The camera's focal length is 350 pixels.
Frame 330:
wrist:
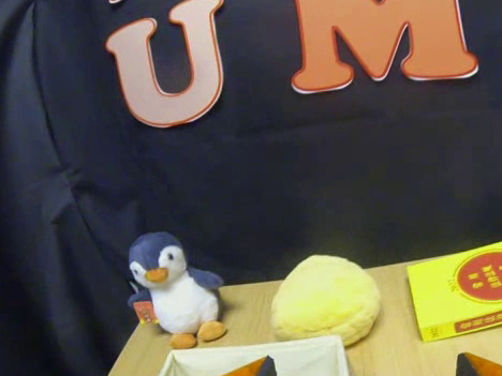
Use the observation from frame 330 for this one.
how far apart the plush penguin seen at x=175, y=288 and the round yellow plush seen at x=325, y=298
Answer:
Roughly 25.4 cm
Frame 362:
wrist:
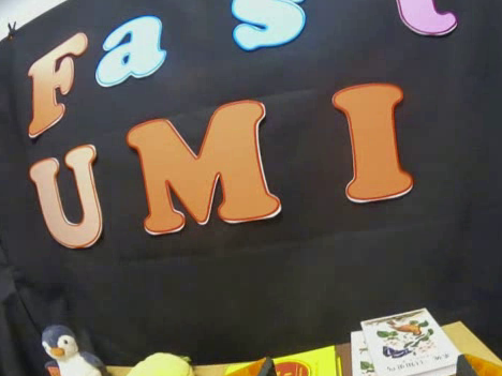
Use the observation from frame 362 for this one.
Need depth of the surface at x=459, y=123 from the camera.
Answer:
Roughly 71.9 cm
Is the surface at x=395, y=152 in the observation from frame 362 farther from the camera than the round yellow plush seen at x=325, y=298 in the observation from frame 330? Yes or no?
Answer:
Yes
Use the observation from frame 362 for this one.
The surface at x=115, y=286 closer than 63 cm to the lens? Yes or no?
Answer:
No
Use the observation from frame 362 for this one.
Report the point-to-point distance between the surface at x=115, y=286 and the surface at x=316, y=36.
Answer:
Roughly 90.3 cm
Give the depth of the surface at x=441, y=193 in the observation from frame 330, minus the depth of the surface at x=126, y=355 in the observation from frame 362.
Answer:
-30.8 cm
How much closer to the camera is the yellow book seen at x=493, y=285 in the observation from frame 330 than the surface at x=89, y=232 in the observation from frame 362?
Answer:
51.8 cm
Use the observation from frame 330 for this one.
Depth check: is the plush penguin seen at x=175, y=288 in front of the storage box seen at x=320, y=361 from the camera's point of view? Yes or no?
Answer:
No
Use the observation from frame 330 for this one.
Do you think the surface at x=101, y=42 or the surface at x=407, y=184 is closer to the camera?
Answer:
The surface at x=407, y=184
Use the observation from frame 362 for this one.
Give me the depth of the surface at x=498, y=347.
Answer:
Roughly 68.8 cm
